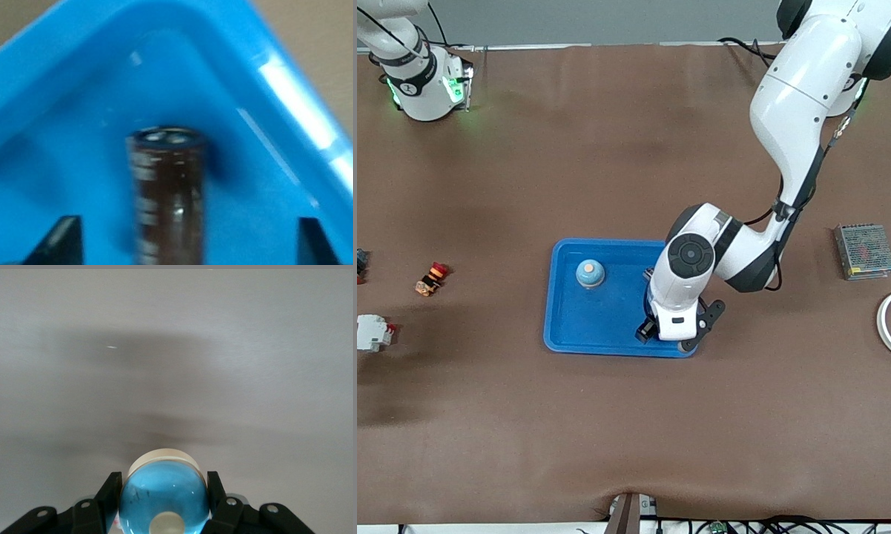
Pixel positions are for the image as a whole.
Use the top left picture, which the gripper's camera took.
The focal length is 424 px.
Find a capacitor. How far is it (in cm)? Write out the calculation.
Pixel: (168, 214)
Opposite edges: (135, 215), (204, 215)
Size in the image = 204 - 135 = 69 px
Actual size ≈ 2.4 cm
Distance = focal length · actual size / size in the image = 424 · 2.4 / 69 = 14.7 cm
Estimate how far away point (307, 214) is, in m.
0.180
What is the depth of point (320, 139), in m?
0.143
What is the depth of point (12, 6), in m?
0.154
